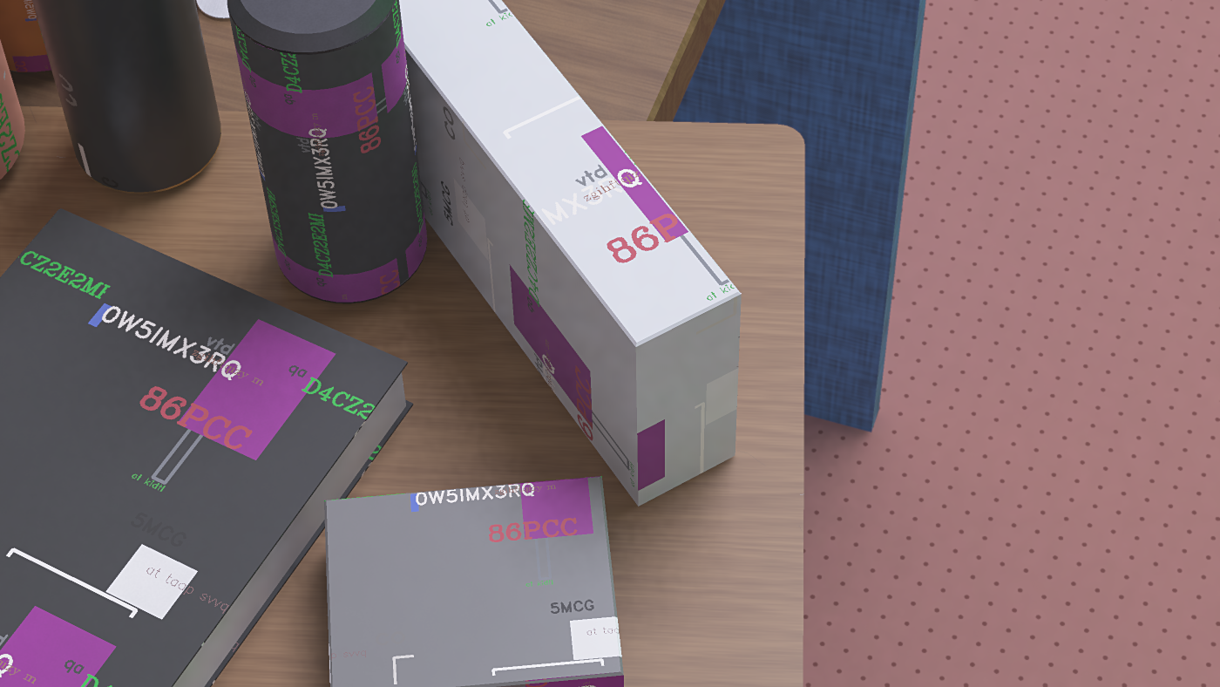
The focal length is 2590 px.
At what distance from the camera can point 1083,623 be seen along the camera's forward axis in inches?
69.28

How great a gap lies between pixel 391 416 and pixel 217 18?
0.203 m

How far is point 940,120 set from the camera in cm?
203.2

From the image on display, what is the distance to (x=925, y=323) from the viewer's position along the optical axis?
6.278 ft

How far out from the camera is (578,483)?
816 millimetres

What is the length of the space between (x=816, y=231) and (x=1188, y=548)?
0.355 metres

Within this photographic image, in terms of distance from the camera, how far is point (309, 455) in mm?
828

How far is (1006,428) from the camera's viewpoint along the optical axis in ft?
6.091

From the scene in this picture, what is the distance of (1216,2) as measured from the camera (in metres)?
2.103

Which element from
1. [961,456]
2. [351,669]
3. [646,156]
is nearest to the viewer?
[351,669]

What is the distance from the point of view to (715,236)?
0.910 metres

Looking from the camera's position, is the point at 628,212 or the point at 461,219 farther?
the point at 461,219

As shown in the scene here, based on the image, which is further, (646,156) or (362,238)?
(646,156)

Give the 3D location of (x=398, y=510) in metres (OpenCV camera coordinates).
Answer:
(-0.066, 0.052, 0.812)

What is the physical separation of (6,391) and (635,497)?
208mm

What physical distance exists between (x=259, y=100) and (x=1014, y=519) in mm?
1087

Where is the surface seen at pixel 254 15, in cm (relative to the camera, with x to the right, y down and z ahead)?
(-10.9, -10.1, 79.3)
